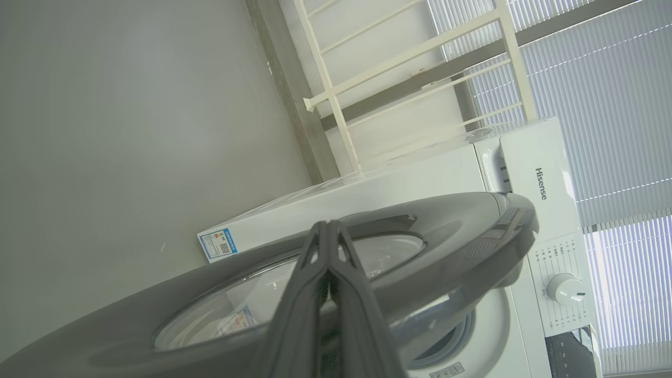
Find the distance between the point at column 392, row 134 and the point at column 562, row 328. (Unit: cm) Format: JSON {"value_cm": 99.0}
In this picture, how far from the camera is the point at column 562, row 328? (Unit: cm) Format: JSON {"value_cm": 43.0}
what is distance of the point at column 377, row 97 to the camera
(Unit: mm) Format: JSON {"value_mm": 1219}
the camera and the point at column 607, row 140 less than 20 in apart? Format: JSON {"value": false}
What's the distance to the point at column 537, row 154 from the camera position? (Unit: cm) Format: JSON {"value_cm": 38.3}
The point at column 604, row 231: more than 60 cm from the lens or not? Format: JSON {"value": true}
